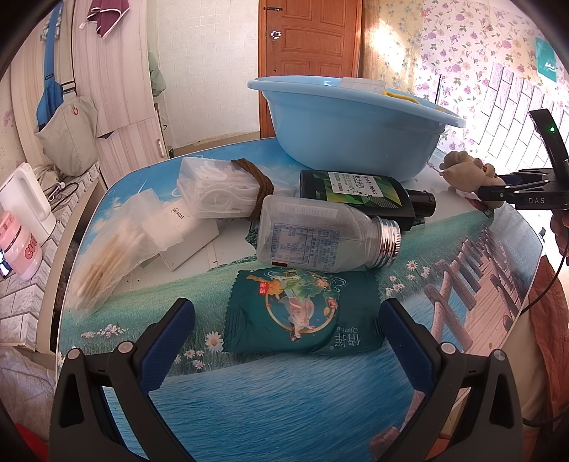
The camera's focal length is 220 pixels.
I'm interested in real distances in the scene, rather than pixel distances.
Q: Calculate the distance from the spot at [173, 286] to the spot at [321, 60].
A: 1.901 m
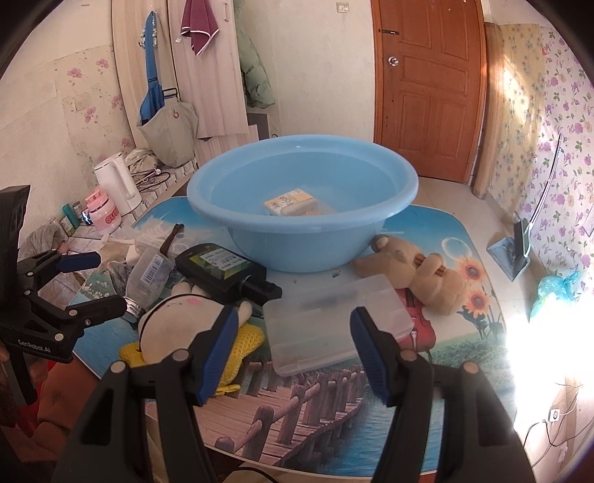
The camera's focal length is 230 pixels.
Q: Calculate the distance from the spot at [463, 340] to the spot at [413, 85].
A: 1.671 m
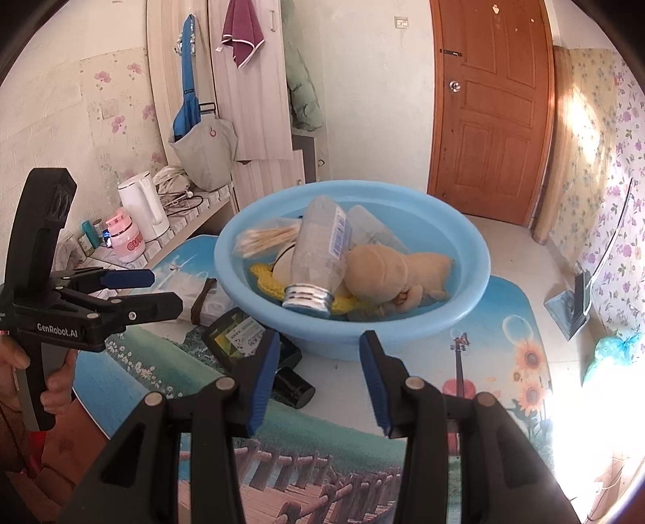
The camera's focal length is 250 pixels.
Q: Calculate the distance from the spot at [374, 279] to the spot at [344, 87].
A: 1.564 m
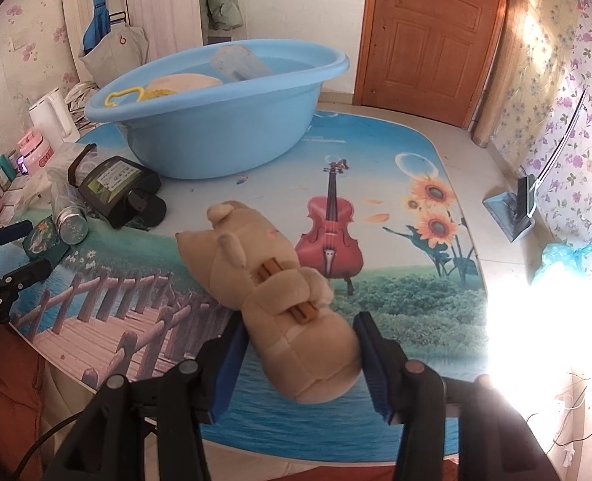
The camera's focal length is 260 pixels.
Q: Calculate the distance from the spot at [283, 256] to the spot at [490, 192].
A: 1.432 m
